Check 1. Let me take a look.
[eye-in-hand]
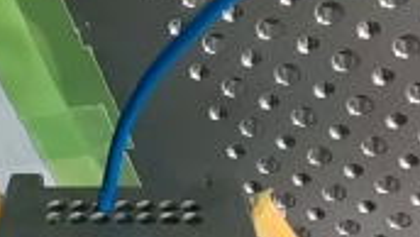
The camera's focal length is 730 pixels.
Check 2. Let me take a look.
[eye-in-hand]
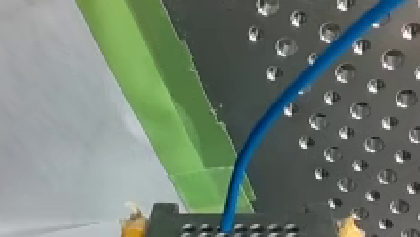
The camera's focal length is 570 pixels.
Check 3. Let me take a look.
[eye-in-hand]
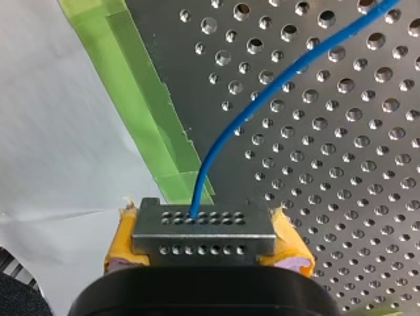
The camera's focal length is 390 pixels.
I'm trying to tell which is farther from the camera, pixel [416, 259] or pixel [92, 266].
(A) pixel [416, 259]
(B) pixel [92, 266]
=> B
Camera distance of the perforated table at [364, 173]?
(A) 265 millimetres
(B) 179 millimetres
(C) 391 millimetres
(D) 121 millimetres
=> A
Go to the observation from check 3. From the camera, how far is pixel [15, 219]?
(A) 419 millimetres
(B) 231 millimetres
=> A
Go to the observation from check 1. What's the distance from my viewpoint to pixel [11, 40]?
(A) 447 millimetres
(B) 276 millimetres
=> B
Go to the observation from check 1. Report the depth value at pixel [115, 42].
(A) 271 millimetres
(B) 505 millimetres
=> A
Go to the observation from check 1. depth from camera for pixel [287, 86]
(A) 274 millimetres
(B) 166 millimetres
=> A
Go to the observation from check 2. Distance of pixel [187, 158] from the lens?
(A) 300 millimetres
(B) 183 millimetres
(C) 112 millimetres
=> A
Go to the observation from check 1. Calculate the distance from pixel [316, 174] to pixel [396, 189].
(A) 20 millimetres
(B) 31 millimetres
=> B
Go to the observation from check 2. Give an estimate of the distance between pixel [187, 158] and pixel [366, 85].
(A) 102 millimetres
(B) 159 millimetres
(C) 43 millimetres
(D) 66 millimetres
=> A
